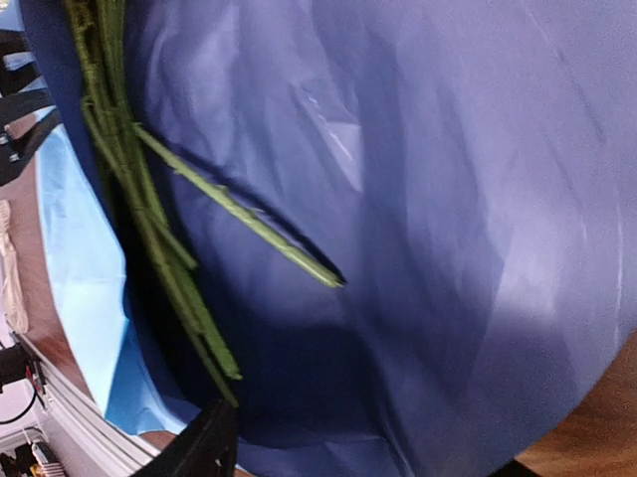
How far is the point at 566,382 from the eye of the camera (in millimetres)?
85

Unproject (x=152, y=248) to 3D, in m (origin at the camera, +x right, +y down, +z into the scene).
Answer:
(-0.082, 0.006, 0.148)

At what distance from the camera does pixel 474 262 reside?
99 mm

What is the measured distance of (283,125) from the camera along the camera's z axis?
12.5 centimetres

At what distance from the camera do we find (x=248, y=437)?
146 millimetres

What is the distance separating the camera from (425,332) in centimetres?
10.8

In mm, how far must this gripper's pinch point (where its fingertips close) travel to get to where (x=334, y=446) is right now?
56

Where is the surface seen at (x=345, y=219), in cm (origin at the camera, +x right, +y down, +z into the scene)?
(0.8, -0.6, 11.7)

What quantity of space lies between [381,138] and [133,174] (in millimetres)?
127

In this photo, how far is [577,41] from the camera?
74mm

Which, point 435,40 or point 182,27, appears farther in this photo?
point 182,27

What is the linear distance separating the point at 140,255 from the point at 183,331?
4.5 centimetres

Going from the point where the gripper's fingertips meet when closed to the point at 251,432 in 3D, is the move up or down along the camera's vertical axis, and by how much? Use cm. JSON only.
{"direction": "down", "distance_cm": 4.4}

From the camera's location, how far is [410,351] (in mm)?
111

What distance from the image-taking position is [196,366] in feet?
0.53

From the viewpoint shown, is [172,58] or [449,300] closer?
[449,300]

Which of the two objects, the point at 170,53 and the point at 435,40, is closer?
the point at 435,40

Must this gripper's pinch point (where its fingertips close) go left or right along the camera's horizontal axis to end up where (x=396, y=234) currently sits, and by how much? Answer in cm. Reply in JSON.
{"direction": "right", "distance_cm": 2.2}

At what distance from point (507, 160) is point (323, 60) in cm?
7.4

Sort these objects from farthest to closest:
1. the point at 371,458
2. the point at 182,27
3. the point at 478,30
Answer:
the point at 182,27, the point at 371,458, the point at 478,30

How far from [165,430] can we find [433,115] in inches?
9.74

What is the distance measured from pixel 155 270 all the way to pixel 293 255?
7.9 cm

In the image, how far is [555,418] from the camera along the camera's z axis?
0.09m

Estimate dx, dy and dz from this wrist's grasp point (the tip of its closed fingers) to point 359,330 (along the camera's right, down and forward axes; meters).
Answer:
(0.012, -0.021, 0.027)

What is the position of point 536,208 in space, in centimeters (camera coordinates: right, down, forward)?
(6.4, -0.9, 8.8)

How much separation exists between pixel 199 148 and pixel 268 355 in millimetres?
99

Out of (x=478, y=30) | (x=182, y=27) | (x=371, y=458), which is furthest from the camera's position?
(x=182, y=27)
